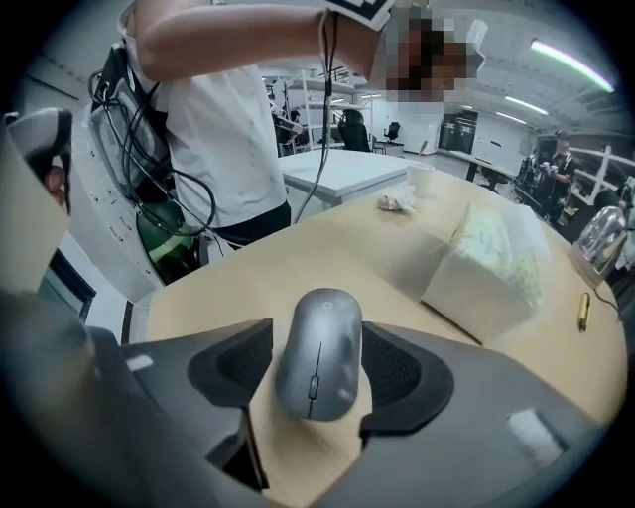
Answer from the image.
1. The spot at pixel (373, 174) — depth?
Somewhere near 17.6 in.
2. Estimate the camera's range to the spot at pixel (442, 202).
It's about 11.5 in away.
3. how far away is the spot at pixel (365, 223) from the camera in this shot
Roughly 9.9 in from the viewpoint.
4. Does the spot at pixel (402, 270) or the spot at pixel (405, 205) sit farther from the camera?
It's the spot at pixel (405, 205).
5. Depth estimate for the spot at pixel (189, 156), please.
It's 8.7 in away.
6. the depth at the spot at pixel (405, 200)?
I'd say 10.2 in.
